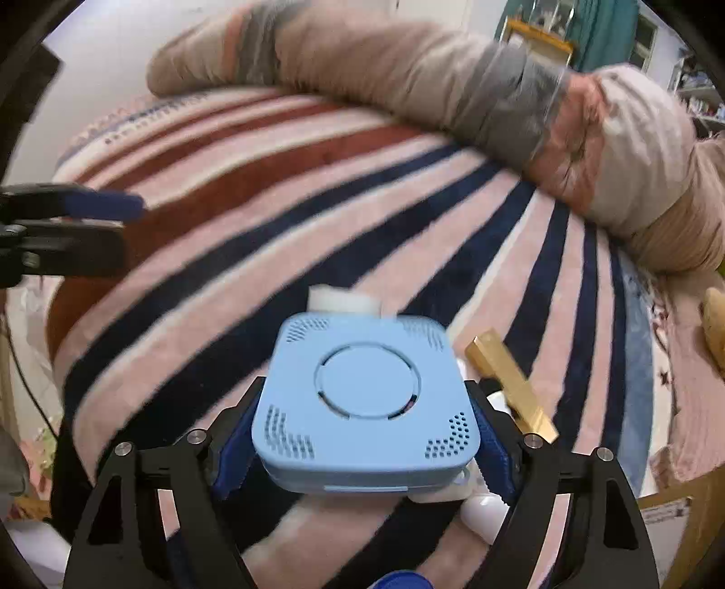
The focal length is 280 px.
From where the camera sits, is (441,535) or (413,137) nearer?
(441,535)

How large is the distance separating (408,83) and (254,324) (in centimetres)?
46.3

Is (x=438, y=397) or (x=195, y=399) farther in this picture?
(x=195, y=399)

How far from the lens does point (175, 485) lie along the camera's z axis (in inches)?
1.91

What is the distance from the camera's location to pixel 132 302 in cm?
15.0

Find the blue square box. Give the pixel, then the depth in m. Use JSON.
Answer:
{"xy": [366, 403], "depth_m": 0.092}

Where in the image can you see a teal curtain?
(601, 22)

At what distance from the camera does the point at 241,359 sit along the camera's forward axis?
148 mm

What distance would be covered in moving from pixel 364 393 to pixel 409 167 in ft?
1.02

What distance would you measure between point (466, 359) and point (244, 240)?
18.4 cm

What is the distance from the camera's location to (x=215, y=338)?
0.495 feet

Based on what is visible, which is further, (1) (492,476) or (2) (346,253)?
(2) (346,253)

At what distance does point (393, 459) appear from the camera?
0.244 ft

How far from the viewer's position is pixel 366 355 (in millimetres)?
112

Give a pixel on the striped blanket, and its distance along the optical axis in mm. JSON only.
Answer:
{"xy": [272, 236], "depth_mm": 205}

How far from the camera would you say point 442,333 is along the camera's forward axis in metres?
0.13

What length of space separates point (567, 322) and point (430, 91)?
0.41 m

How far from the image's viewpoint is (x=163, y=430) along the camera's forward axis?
0.372ft

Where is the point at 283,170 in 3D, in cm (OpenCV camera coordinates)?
(-8.4, -14.9, 26.5)

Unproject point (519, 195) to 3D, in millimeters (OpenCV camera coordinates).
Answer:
(237, -171, 348)
